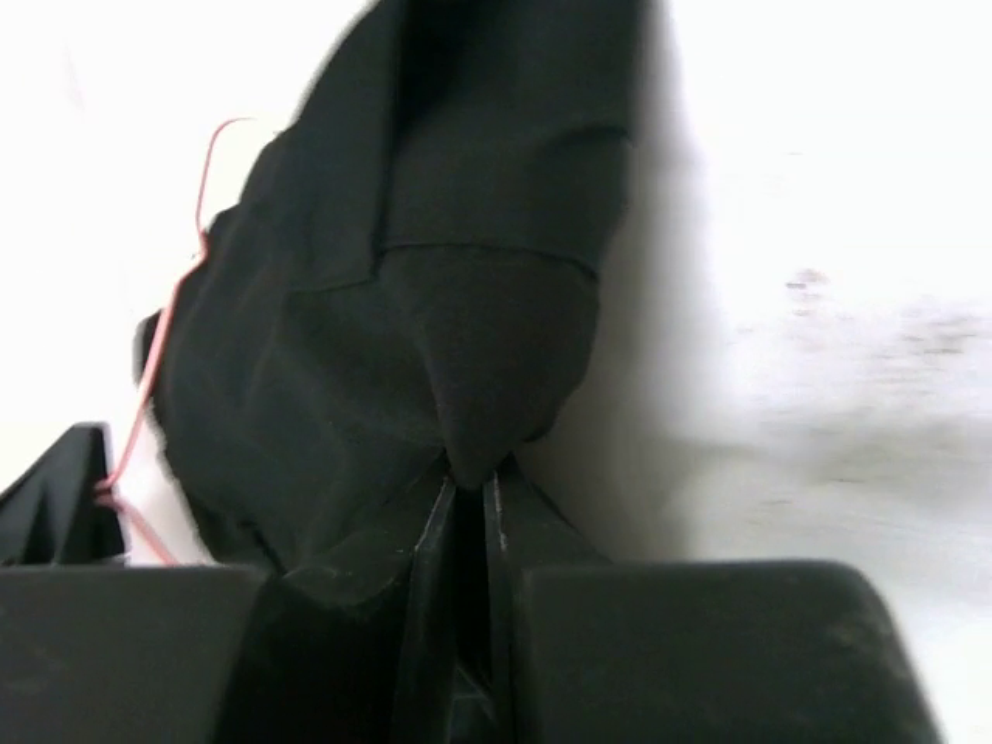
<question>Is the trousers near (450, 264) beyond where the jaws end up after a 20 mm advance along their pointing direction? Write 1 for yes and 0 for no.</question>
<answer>1</answer>
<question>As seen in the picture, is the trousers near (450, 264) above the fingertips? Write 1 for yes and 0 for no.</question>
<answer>1.</answer>
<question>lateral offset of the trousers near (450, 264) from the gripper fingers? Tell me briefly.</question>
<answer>6 mm left, approximately.</answer>
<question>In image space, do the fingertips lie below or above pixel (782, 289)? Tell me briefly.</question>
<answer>The fingertips appear below pixel (782, 289) in the 2D image.</answer>
